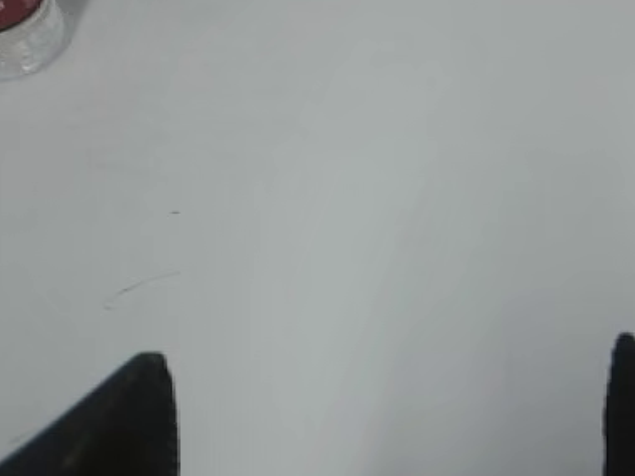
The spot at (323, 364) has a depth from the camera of 34.9 centimetres.
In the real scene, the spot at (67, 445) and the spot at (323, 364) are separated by 25.8 centimetres, point to point.
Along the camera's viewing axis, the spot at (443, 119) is 41.9 centimetres out.
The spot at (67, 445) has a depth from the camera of 9.5 centimetres.
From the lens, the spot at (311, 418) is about 33.7 centimetres away.
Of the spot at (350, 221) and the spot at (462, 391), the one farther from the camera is the spot at (350, 221).
